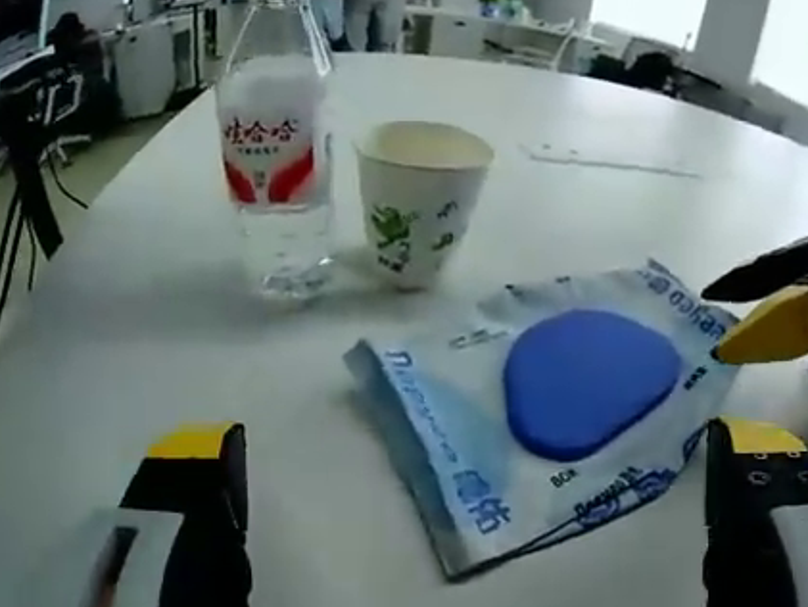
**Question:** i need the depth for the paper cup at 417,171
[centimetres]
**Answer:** The estimated depth of the paper cup at 417,171 from the camera is 18 centimetres.

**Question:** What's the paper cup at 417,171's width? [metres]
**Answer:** In reality, the paper cup at 417,171 is 0.06 metres wide.

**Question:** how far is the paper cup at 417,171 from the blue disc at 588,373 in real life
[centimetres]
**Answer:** Taking depth into account, the blue disc at 588,373 and the paper cup at 417,171 are 13 centimetres apart.

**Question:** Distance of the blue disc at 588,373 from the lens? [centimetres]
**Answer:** Measured from the camera, the blue disc at 588,373 is 19 centimetres away.

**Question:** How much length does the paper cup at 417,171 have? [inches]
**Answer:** Lengthwise, the paper cup at 417,171 comes in at around 4 inches.

